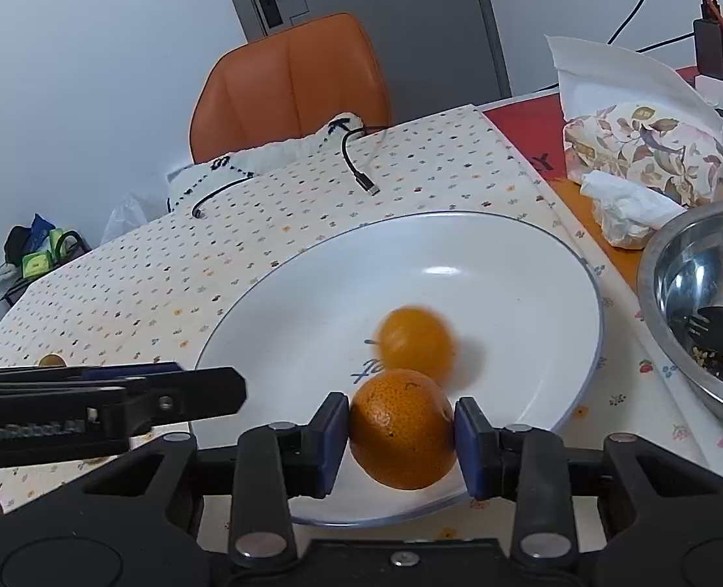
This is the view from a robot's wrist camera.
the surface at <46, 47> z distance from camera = 4.7 ft
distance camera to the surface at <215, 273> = 1.4 ft
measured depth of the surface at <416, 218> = 1.0 ft
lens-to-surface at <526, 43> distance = 4.6 ft
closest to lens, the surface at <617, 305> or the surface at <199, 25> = the surface at <617, 305>
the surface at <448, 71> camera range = 5.5 ft
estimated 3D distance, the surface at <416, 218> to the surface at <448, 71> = 5.3 ft
